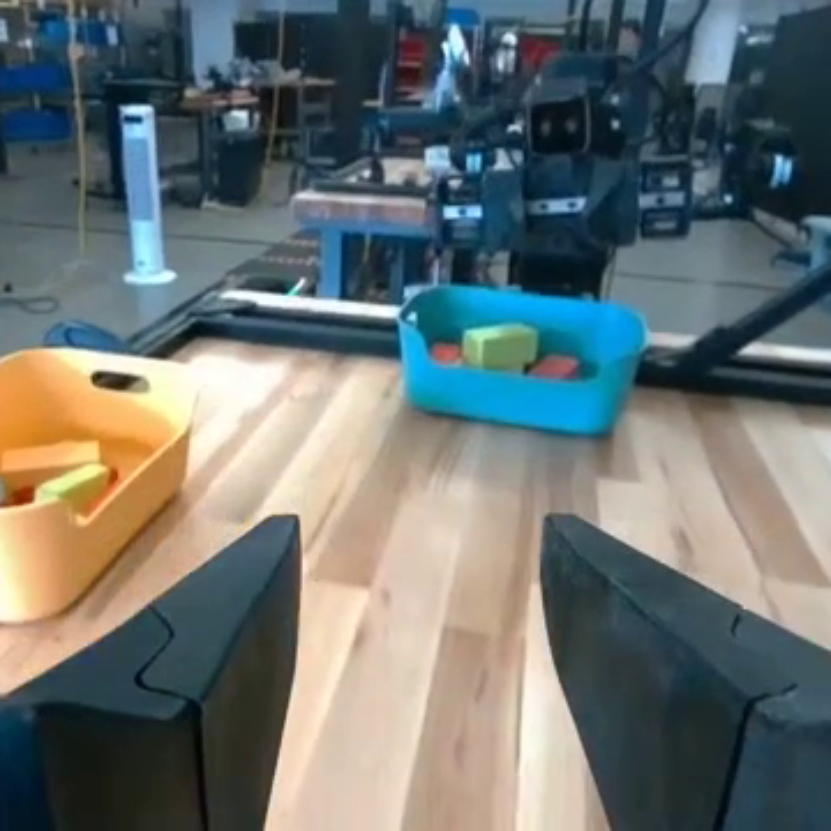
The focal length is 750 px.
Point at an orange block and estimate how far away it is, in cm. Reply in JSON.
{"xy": [40, 462], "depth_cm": 48.4}
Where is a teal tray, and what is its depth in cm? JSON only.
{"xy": [589, 331], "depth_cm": 68.7}
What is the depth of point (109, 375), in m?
0.53
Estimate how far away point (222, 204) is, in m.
5.33
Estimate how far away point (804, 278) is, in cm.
65.2
